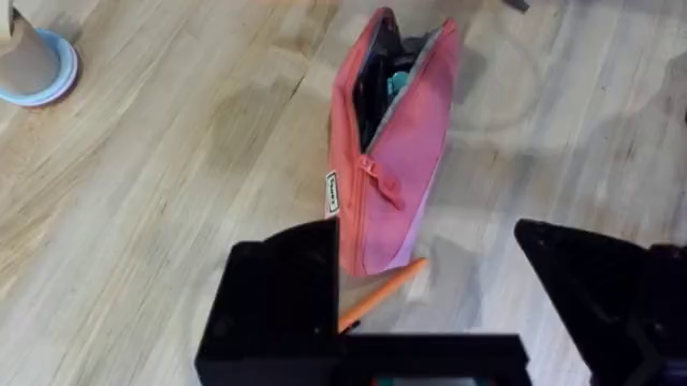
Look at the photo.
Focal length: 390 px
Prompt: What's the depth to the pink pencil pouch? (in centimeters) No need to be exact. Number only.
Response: 31

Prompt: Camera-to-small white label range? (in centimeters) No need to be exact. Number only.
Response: 34

